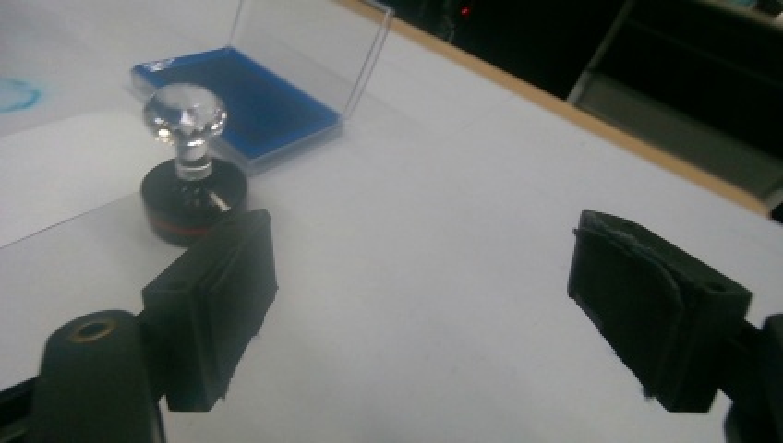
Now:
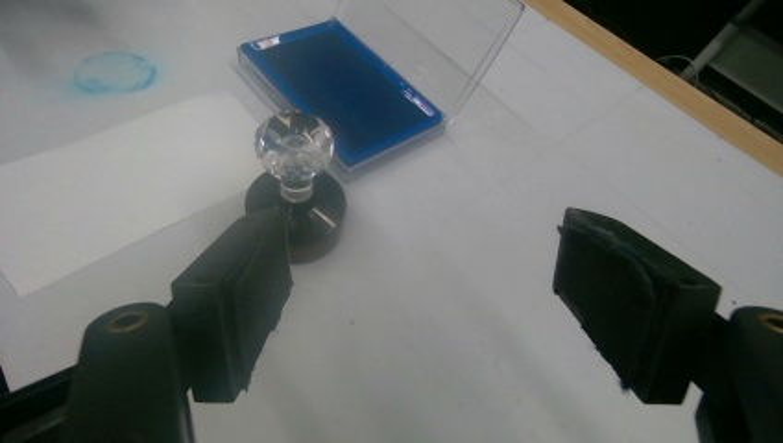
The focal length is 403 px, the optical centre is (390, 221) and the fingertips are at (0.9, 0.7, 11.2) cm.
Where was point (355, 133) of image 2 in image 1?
[255, 132]
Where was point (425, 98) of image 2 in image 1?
[319, 104]
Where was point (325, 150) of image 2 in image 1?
[217, 117]
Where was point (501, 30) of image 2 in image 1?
[372, 46]
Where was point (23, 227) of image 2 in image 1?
out of view
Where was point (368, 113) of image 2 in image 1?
[266, 116]
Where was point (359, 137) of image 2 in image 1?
[259, 135]
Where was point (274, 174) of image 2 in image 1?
[170, 157]
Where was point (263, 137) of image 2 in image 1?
[151, 108]
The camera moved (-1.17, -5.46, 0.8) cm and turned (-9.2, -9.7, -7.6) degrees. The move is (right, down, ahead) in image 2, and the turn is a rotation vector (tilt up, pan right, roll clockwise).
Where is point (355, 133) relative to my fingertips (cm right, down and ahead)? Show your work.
In image 1: (255, 132)
Lens distortion: small
Without the rotation = (255, 132) rotated by (9.2, 9.7, 7.6) degrees = (340, 53)
Parallax in y = 53 − 133 = -80 px
Pixels from centre = 53 − 221 = -168 px
Depth = (focal length × move down − pixels from centre × move ahead) / parallax = (403 × (-5.46) − (-168) × 0.8) / (-80) = (-2200.38 − (-134.4)) / (-80) = -2065.98 / (-80) = 25.8 cm
Right of the camera = (x − centre x) × depth / focal length = (355 − 390) × 25.8 / 403 = -2.2 cm
Down from the camera = (y − centre y) × depth / focal length = (133 − 221) × 25.8 / 403 = -5.6 cm
From the fingertips = (right, down, depth) − fingertips = (-2.2, -5.6, 25.8) − (0.9, 0.7, 11.2) = (-3.1, -6.3, 14.6) cm
Between the fingers? no
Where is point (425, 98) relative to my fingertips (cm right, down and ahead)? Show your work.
In image 1: (319, 104)
Lens distortion: small
Without the rotation = (319, 104) rotated by (9.2, 9.7, 7.6) degrees = (407, 27)
Parallax in y = 27 − 98 = -71 px
Pixels from centre = 27 − 221 = -194 px
Depth = (focal length × move down − pixels from centre × move ahead) / parallax = (403 × (-5.46) − (-194) × 0.8) / (-71) = (-2200.38 − (-155.2)) / (-71) = -2045.18 / (-71) = 28.8 cm
Right of the camera = (x − centre x) × depth / focal length = (425 − 390) × 28.8 / 403 = 2.5 cm
Down from the camera = (y − centre y) × depth / focal length = (98 − 221) × 28.8 / 403 = -8.8 cm
From the fingertips = (right, down, depth) − fingertips = (2.5, -8.8, 28.8) − (0.9, 0.7, 11.2) = (1.6, -9.5, 17.6) cm
Between the fingers? no
